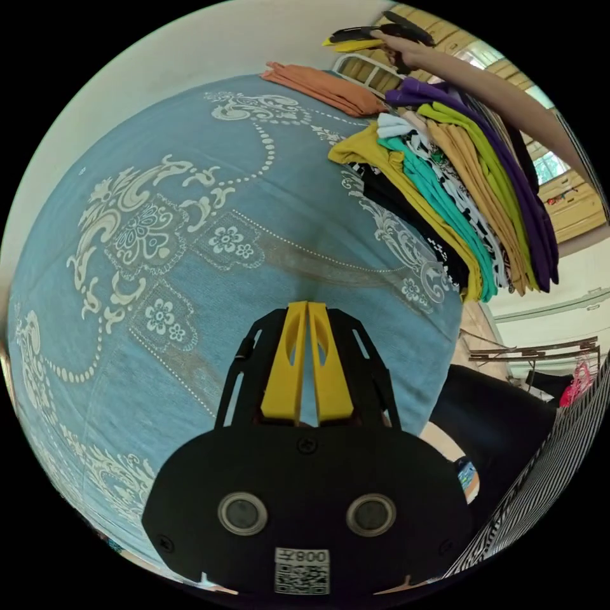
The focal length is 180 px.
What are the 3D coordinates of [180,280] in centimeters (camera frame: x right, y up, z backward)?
(-17.0, 4.0, -19.8)

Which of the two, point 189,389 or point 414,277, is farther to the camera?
point 414,277

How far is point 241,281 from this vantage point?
222mm

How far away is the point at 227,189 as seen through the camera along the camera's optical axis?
23.3 cm

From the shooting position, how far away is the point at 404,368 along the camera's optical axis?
271 millimetres

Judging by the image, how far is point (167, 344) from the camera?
184 mm

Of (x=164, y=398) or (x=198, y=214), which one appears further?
(x=198, y=214)

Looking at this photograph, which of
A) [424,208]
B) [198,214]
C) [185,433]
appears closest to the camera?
[185,433]

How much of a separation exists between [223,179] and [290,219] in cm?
14.2

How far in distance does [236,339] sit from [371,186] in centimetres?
37.6

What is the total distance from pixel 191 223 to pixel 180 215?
29mm

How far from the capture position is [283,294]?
236mm

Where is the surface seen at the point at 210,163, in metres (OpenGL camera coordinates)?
(-0.178, 0.269, -0.229)

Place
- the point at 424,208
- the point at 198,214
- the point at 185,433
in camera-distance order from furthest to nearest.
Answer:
the point at 424,208 → the point at 198,214 → the point at 185,433

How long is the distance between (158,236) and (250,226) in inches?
5.67

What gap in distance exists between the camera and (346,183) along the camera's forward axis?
30.2 centimetres

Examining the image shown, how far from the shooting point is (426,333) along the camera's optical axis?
29.6cm

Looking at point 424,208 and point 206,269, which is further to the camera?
point 424,208

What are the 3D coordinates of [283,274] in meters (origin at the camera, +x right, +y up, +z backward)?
(-0.033, 0.049, -0.240)

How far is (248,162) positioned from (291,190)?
10.7 centimetres

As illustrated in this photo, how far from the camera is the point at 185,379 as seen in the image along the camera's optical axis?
0.185m

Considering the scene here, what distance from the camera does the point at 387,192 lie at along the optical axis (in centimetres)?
29.1

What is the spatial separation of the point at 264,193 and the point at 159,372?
0.307 meters
